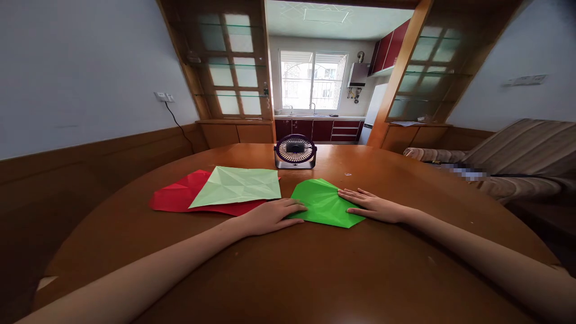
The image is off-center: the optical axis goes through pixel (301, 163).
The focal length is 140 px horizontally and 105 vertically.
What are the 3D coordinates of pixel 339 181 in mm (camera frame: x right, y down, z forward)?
(131, 83, 493)

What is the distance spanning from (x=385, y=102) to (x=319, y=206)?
209.6 centimetres

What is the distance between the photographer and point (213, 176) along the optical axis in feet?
1.47

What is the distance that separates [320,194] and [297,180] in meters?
0.11

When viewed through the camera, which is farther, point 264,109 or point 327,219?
point 264,109

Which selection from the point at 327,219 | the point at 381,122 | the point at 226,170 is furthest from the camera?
the point at 381,122

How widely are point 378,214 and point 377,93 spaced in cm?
301.0

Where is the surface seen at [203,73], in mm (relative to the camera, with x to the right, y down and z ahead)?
(-1077, -1311, 1578)

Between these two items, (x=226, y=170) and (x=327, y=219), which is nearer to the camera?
(x=327, y=219)

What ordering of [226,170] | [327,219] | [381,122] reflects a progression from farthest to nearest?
[381,122]
[226,170]
[327,219]

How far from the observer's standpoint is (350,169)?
1.945 feet

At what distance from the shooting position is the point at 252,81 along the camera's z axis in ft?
5.44

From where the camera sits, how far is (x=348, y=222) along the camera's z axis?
0.31m

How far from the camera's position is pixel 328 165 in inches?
24.92

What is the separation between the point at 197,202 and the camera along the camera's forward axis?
354mm

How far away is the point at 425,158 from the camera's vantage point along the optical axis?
58.78 inches

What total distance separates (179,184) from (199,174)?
0.248 ft

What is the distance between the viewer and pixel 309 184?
45.2cm

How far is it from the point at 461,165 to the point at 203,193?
2.05 meters

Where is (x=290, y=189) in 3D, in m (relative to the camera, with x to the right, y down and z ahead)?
(-0.033, 0.106, 0.427)

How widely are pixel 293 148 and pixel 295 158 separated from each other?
5.2 centimetres

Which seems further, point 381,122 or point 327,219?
point 381,122

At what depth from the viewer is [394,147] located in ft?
6.33
